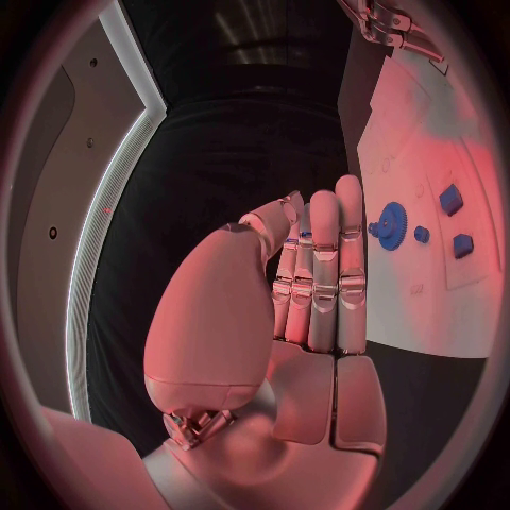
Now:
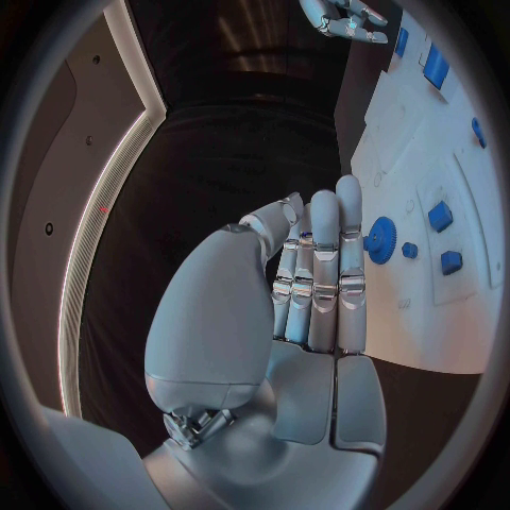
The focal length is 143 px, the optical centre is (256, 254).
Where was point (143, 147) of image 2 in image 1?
[145, 146]
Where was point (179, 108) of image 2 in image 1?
[179, 105]
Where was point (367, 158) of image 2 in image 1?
[373, 145]
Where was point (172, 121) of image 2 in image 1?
[173, 118]
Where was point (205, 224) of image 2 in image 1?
[210, 219]
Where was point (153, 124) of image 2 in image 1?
[154, 123]
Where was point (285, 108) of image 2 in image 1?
[286, 99]
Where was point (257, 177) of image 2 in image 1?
[261, 169]
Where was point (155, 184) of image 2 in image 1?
[158, 182]
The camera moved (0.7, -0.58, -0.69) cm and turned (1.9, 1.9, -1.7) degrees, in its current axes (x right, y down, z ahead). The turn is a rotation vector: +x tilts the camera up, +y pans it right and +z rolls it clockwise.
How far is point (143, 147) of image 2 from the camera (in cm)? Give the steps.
In image 1: (145, 146)
Lens distortion: too large to triangulate
Depth ≈ 104.1 cm
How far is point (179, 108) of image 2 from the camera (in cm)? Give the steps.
In image 1: (179, 105)
Lens distortion: too large to triangulate
Depth ≈ 117.6 cm
